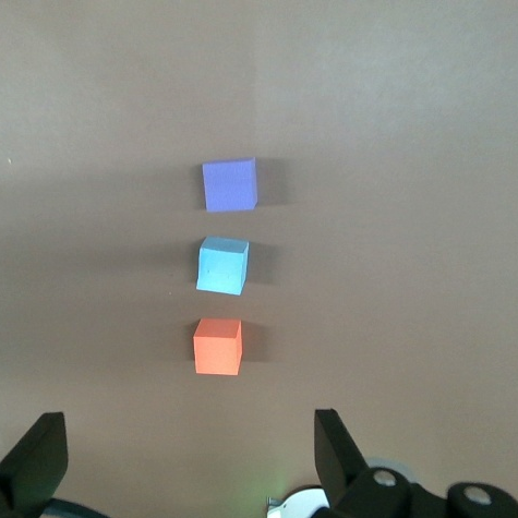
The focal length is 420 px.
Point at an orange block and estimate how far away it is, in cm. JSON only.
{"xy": [217, 337], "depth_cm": 60.3}
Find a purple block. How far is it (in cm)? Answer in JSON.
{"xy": [229, 179], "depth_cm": 52.5}
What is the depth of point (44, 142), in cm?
61.1
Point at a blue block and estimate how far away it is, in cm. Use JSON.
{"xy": [221, 255], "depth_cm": 55.6}
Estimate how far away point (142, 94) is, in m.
0.563
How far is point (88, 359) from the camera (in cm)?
72.4
